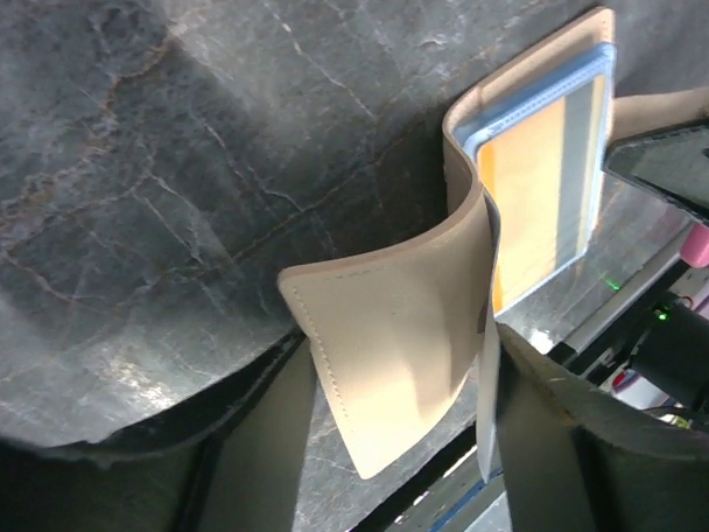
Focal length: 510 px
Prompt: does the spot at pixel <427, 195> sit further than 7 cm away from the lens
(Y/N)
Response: Y.

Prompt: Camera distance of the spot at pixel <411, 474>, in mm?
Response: About 268 mm.

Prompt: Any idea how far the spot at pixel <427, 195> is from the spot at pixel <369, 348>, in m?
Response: My estimate is 0.053 m.

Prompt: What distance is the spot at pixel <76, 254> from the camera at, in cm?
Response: It's about 10.9 cm away.

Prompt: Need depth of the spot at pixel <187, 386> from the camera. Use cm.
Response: I'd say 14.5 cm.

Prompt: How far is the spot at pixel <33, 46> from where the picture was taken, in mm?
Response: 87 mm, roughly.

